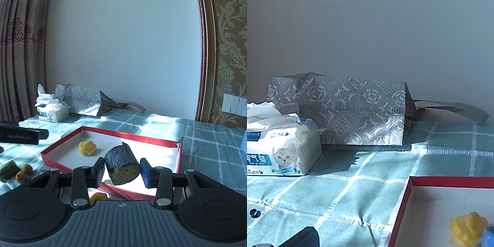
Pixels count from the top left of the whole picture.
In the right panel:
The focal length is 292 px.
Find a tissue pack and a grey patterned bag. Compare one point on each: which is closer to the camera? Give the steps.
Tissue pack: pixel (278, 150), depth ≈ 43.3 cm
Grey patterned bag: pixel (348, 111), depth ≈ 53.4 cm
Comparison: 43.3 < 53.4
Closer: tissue pack
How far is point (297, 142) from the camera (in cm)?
43.5
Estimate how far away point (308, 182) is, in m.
0.439
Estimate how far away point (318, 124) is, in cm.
53.8
